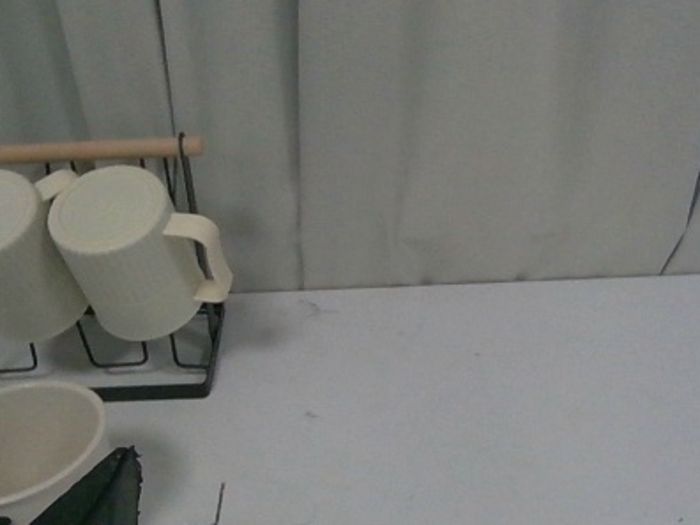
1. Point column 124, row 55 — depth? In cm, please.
around 50.1 centimeters
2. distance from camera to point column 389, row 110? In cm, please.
around 54.0 centimeters
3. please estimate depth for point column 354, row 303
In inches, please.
around 25.0 inches
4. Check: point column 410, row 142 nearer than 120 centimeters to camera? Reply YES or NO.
YES
